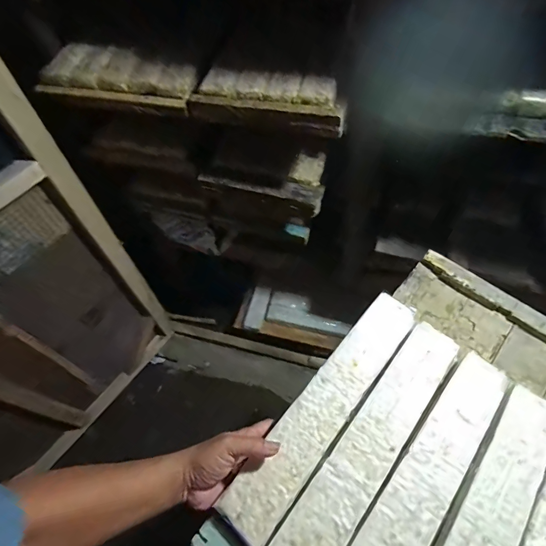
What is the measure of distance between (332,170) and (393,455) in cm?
68.5

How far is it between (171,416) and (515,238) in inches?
53.46

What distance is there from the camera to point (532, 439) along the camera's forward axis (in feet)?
1.501

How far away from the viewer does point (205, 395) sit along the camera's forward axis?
1.563 meters

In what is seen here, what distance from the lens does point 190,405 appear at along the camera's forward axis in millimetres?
1543

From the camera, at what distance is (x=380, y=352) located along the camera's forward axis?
0.519 m

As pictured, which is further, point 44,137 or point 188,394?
point 188,394

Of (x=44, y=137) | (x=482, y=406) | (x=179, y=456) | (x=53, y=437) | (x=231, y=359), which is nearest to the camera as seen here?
(x=179, y=456)

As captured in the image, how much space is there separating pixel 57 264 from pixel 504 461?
1.075 metres

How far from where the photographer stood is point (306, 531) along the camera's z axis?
0.400 m

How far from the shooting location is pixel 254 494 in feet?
1.368

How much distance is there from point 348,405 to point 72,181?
949 mm

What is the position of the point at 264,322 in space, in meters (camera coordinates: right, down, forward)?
(-0.033, 0.197, 1.471)

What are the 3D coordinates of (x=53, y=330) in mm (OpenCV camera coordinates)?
(-701, 183, 1172)

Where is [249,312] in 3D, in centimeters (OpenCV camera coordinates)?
(-9.6, 15.6, 146.3)

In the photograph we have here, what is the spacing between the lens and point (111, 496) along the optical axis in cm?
38.0

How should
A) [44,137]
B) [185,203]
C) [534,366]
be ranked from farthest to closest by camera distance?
[185,203], [44,137], [534,366]

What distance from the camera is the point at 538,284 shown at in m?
0.891

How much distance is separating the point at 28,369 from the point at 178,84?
2.923ft

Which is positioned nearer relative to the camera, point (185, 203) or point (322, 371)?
point (322, 371)

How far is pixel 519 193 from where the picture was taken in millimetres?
881

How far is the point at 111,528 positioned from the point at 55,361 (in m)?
0.906

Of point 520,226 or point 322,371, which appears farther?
point 520,226
